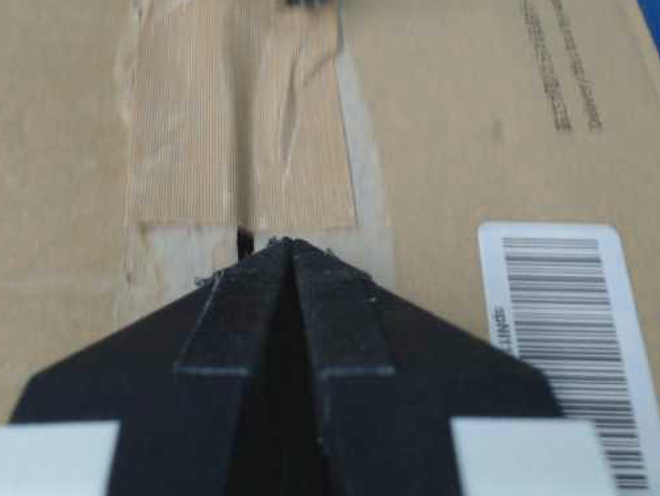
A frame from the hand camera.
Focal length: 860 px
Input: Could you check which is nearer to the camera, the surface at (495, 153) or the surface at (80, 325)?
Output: the surface at (80, 325)
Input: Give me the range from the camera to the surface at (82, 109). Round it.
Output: about 19 cm
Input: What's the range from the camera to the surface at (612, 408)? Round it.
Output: about 17 cm
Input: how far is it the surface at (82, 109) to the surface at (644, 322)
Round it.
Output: about 13 cm
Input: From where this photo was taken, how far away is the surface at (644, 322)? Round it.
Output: about 18 cm
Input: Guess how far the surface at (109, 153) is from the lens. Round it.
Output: about 19 cm
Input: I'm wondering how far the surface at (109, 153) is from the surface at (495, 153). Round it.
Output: about 9 cm
